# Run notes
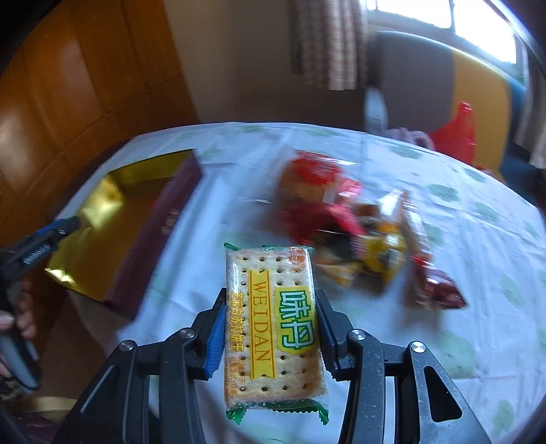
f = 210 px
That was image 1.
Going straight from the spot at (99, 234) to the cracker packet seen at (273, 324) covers 0.399 m.
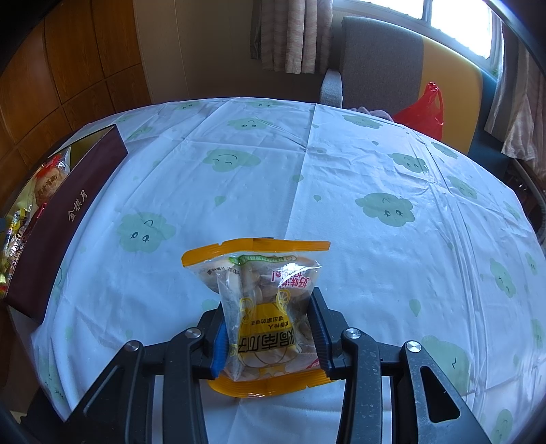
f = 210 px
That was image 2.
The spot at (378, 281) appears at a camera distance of 0.136 m.
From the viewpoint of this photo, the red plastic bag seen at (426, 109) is 0.400 m away.
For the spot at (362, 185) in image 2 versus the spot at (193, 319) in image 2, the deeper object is the spot at (362, 185) in image 2.
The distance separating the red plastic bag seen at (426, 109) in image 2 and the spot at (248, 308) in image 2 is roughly 0.694 m.
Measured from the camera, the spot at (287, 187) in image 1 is 0.239 m away.
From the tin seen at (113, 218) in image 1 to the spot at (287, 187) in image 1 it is 0.344 m.
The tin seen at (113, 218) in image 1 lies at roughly 0.328 m from the camera.
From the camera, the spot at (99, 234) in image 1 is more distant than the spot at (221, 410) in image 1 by 0.175 m.
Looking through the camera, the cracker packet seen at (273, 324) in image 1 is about 0.095 m away.
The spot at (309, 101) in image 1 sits 1.133 m from the camera.
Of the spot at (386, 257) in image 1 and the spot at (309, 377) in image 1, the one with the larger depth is the spot at (386, 257) in image 1.
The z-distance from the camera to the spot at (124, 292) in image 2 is 0.127 m.
